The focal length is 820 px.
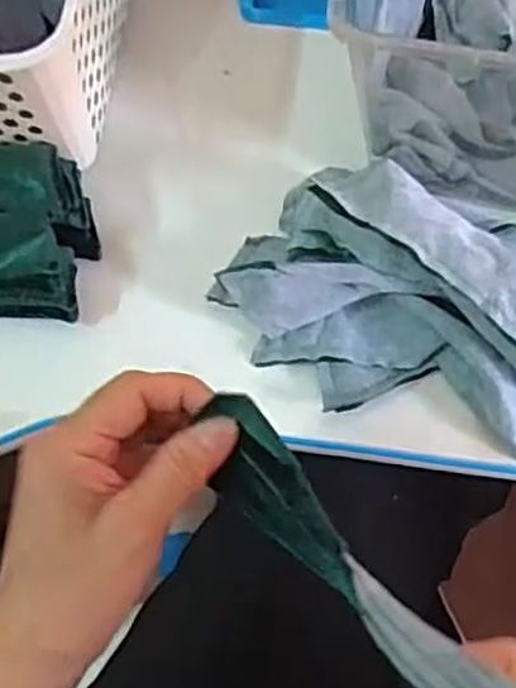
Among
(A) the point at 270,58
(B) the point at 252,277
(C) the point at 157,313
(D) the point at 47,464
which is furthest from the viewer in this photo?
(A) the point at 270,58

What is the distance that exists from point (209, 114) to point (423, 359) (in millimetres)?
231

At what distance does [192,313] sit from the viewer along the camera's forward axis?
49.6 centimetres

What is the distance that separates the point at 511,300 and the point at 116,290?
0.234m

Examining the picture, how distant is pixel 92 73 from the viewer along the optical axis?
0.522 m

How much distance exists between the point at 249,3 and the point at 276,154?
0.444 ft

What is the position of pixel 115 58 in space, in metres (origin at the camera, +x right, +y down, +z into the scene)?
(-0.096, -0.194, 0.586)

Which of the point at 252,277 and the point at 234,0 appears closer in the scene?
the point at 252,277

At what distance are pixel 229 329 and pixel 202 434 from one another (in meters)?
0.166

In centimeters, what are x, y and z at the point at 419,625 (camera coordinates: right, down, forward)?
(6.1, 10.7, 30.2)

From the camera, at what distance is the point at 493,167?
1.542ft

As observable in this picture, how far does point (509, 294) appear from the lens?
420 mm

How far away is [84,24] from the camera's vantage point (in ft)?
1.622

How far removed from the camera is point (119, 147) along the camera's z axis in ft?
1.798

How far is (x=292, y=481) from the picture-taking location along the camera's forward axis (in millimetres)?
324

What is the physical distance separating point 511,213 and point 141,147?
240mm

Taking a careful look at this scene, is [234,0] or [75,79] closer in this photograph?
[75,79]

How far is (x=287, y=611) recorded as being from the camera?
19.56 inches

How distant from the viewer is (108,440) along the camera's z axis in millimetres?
316

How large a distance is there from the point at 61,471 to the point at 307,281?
19.5 centimetres

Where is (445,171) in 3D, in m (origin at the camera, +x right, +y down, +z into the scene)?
(0.110, -0.100, 0.479)

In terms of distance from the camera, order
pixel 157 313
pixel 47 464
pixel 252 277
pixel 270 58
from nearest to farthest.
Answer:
pixel 47 464
pixel 252 277
pixel 157 313
pixel 270 58
